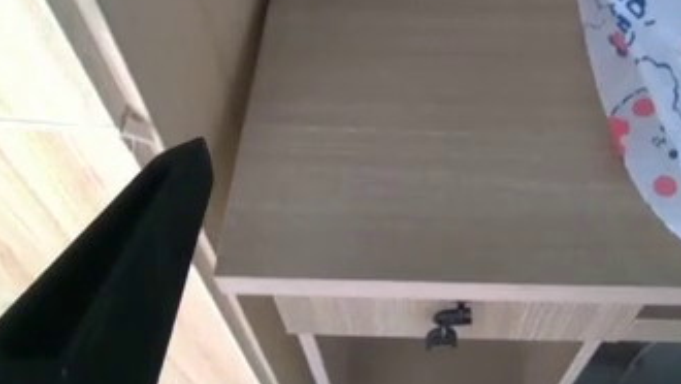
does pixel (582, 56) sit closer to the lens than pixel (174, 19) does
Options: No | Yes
No
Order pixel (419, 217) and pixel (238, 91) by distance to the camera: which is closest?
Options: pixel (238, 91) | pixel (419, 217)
pixel (419, 217)
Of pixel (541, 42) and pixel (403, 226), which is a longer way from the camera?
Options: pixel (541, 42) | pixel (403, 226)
pixel (541, 42)
